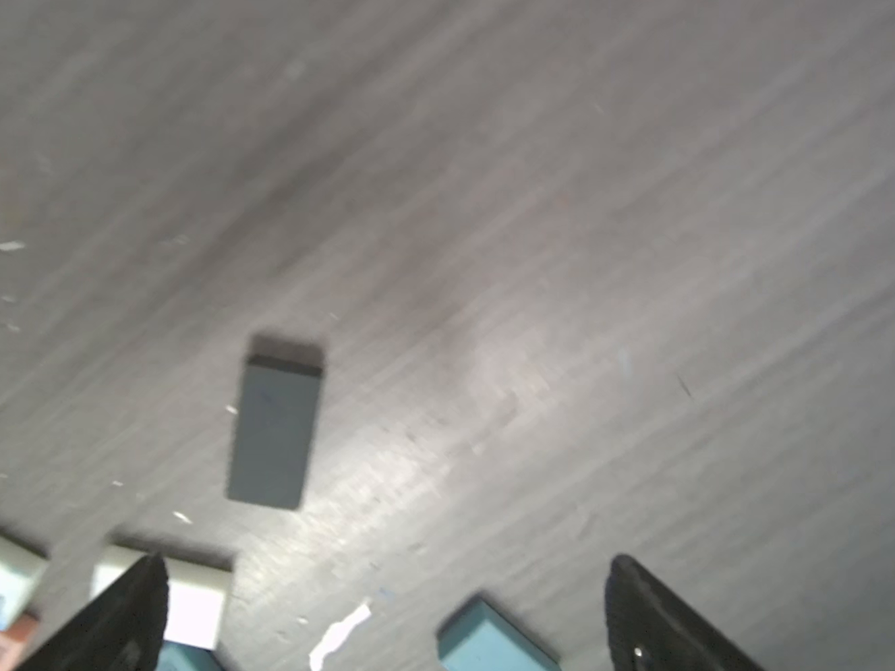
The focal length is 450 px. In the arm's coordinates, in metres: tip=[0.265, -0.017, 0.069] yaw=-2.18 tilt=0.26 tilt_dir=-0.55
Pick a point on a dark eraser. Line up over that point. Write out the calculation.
Dark eraser: at (276, 432)
Going straight down, the gripper lands at: (401, 440)
Offset right in the picture: about -0.041 m
Offset up in the picture: about 0.004 m
Picture right, in the arm's axes = (cos(yaw), sin(yaw)) = (cos(-2.18), sin(-2.18)) = (-0.572, -0.820)
Picture up, in the arm's axes = (-sin(yaw), cos(yaw)) = (0.820, -0.572)
Move = offset right * picture right + offset up * picture up = -0.041 * (-0.572, -0.820) + 0.004 * (0.820, -0.572) = (0.027, 0.031) m
New position = tip + move = (0.265, -0.017) + (0.027, 0.031) = (0.292, 0.014) m
Length of the move = sqrt(0.027^2 + 0.031^2) = 0.041 m
Lined up before the move (within 0.02 m)? 0.041 >= 0.02, so no
